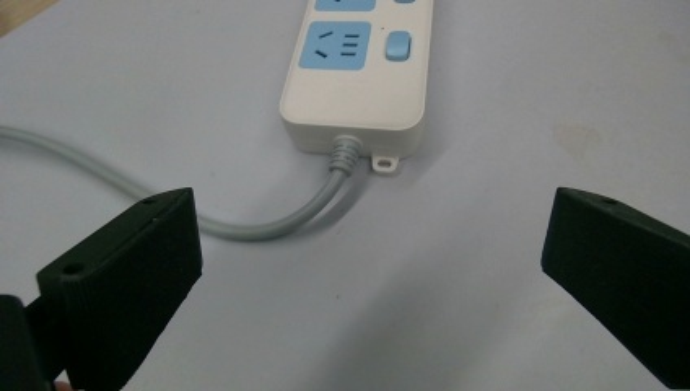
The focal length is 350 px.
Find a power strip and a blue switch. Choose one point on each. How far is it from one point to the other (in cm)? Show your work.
Power strip: at (355, 85), depth ≈ 17.4 cm
Blue switch: at (399, 44), depth ≈ 17.8 cm
Gap in the image plane ≈ 3.1 cm
Depth gap = 17.8 - 17.4 = 0.4 cm
Total distance = √(gap in the image plane² + depth gap²) = √(3.1² + 0.4²) = 3.1 cm
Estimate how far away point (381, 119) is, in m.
0.164
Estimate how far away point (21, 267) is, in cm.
18.6
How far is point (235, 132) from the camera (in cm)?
20.6
